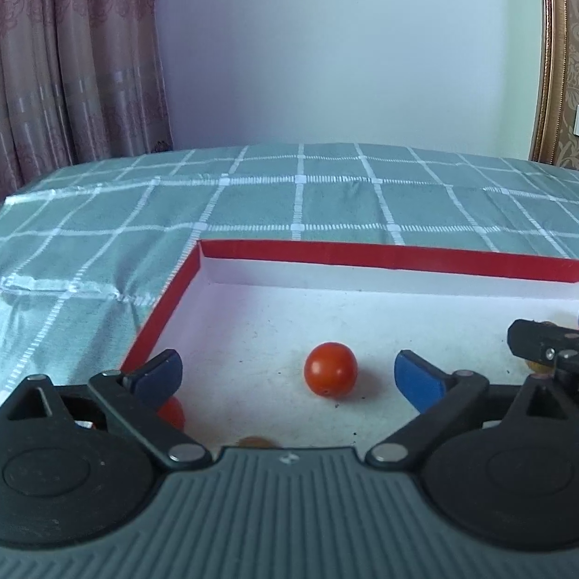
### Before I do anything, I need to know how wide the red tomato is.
About 1.0 in across.

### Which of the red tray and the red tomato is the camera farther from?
I think the red tray.

